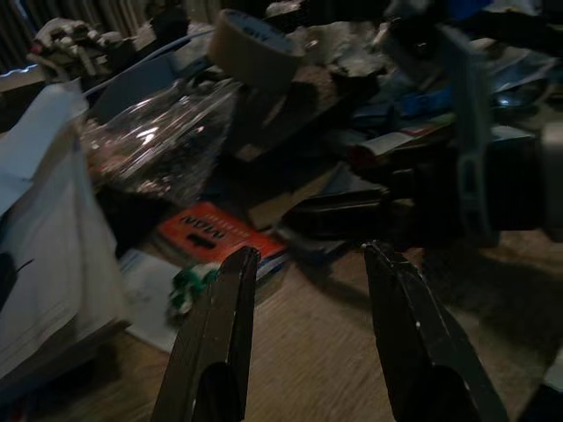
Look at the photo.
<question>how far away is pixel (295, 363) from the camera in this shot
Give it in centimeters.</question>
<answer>The camera is 17.0 centimeters from pixel (295, 363).</answer>
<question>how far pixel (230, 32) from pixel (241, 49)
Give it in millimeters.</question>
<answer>Best guess: 15 millimeters.</answer>
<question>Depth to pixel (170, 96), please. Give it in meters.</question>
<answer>It's about 0.291 meters away.</answer>
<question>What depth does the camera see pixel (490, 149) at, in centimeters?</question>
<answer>I'd say 16.9 centimeters.</answer>
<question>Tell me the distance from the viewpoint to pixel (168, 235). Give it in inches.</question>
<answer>It's about 9.8 inches away.</answer>
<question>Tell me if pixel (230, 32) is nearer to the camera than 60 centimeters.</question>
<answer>Yep.</answer>
